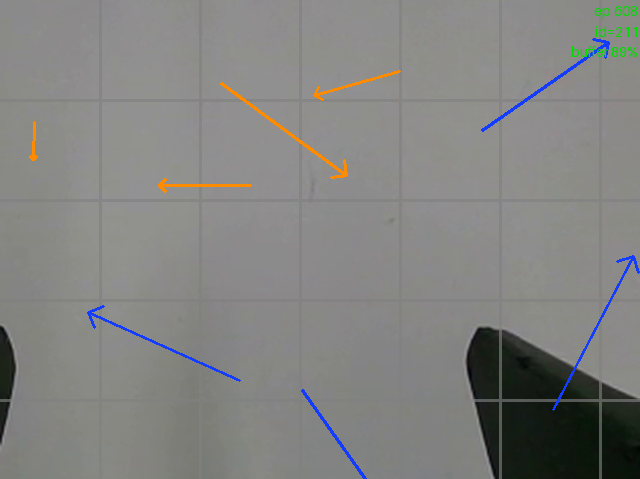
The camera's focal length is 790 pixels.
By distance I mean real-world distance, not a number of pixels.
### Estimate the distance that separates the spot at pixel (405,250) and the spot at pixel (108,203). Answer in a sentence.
The estimated distance from the spot at pixel (108,203) to the spot at pixel (405,250) is 16.1 cm.

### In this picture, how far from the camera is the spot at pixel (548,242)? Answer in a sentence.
The estimated depth of the spot at pixel (548,242) from the camera is 44.0 cm.

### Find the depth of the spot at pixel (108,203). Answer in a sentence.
The spot at pixel (108,203) appears at a camera distance of 41.4 cm.

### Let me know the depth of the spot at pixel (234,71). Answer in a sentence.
The scene depth at the spot at pixel (234,71) is 46.3 cm.

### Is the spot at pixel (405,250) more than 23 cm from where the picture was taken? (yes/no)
Yes.

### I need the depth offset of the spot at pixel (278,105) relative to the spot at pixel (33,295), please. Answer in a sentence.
Measured from the camera, the spot at pixel (278,105) sits behind the spot at pixel (33,295) by 6.9 cm.

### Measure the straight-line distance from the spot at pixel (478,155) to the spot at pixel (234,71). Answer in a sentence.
The actual distance between the spot at pixel (478,155) and the spot at pixel (234,71) is close to 15.0 cm.

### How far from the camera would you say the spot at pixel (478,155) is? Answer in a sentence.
The spot at pixel (478,155) is at a depth of 45.8 cm.

